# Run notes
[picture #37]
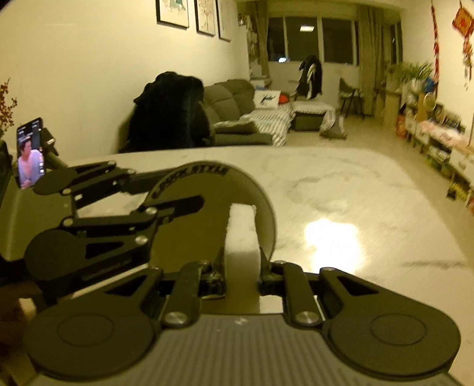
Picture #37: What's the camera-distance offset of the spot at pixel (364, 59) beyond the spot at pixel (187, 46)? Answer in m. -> 1.49
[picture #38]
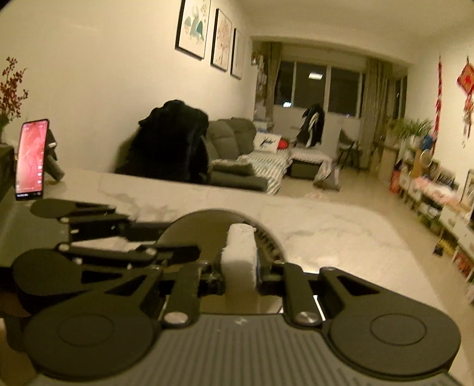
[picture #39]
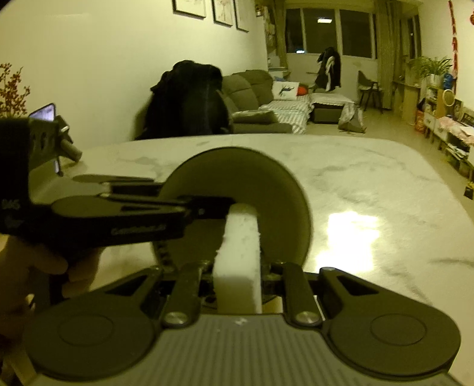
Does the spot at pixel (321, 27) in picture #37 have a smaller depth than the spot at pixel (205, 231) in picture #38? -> no
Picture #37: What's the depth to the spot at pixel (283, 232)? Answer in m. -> 0.26
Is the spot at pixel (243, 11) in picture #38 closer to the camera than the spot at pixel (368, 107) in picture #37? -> yes
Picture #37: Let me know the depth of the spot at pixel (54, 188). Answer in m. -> 0.14
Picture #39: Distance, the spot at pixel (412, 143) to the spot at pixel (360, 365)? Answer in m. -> 3.23
